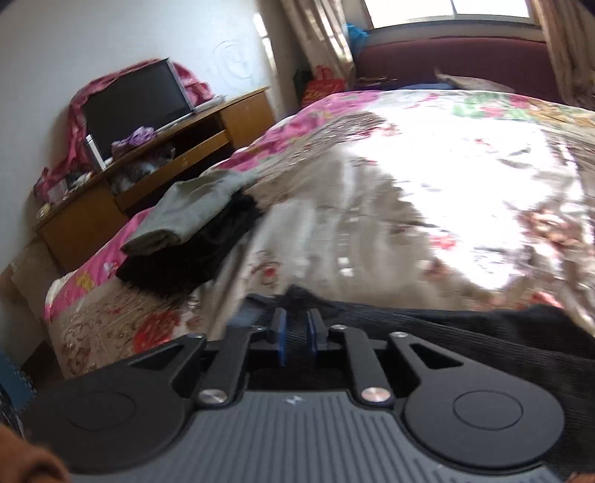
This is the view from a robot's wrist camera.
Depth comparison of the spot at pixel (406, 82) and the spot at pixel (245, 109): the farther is the spot at pixel (406, 82).
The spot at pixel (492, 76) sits 1.25 meters from the camera.
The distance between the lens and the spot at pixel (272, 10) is 1.80 meters.
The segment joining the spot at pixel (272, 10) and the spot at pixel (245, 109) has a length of 1.47 meters.
